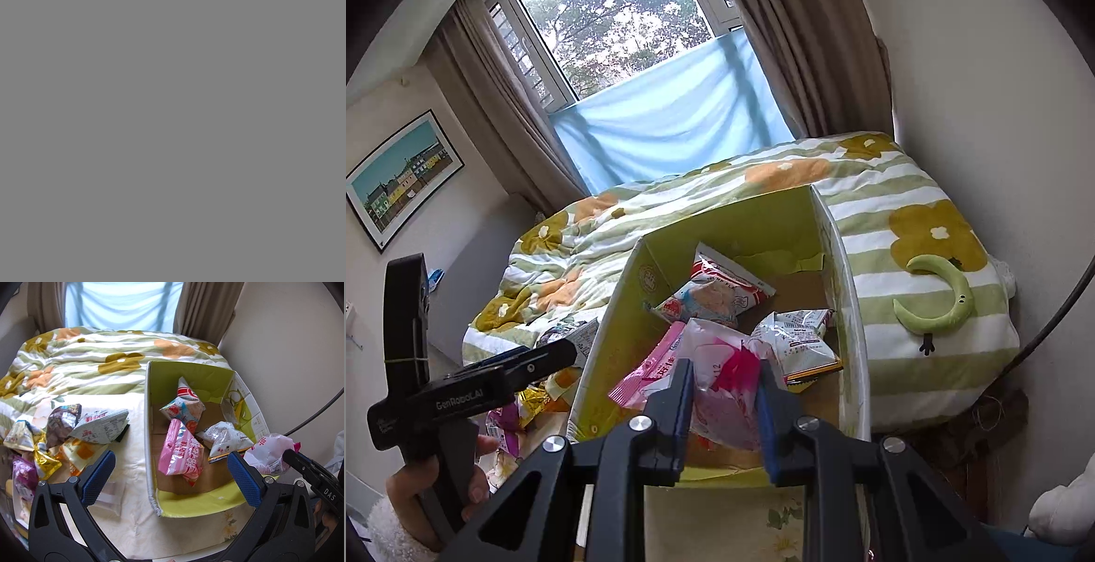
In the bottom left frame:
The direct distance between pixel column 125, row 407 and the box at column 148, row 432 works out to 0.210 m.
The range offset of the box at column 148, row 432 beyond pixel column 243, row 472 is 0.121 m.
From the viewpoint of this photo, pixel column 139, row 325 is 1.155 m away.
Pixel column 238, row 395 lies at roughly 0.354 m from the camera.
The distance from the camera to pixel column 125, row 407 comes out to 0.379 m.
